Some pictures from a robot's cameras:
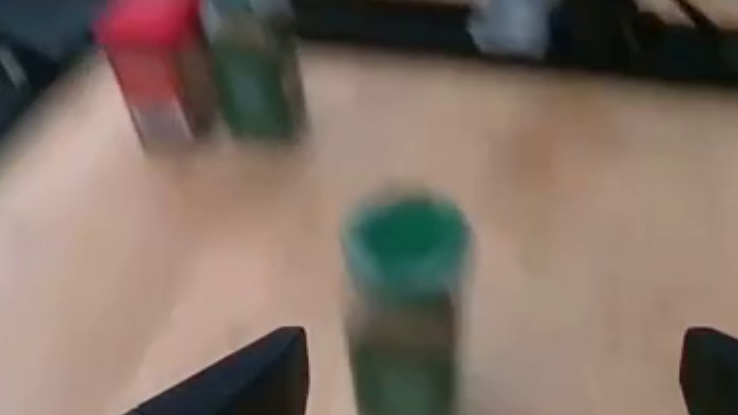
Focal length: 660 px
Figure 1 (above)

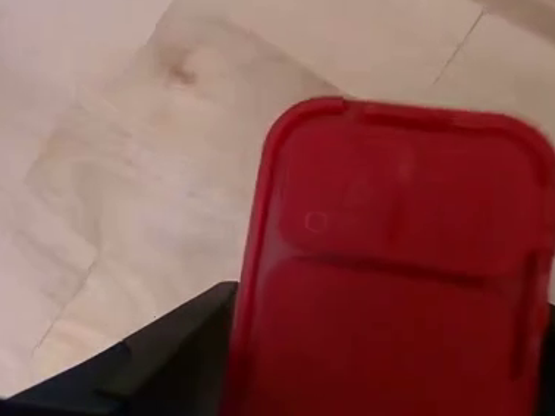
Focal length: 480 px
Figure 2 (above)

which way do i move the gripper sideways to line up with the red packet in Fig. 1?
left

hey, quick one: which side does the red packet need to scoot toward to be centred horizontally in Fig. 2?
left

